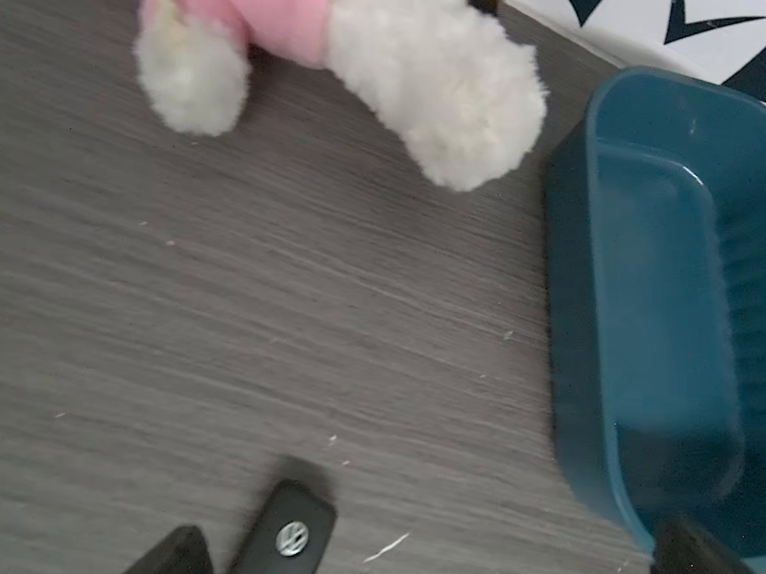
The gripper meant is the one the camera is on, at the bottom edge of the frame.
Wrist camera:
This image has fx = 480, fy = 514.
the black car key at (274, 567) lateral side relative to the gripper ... Left.
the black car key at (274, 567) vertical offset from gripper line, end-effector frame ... Down 10.9 centimetres.
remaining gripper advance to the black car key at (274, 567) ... 7.1 centimetres.
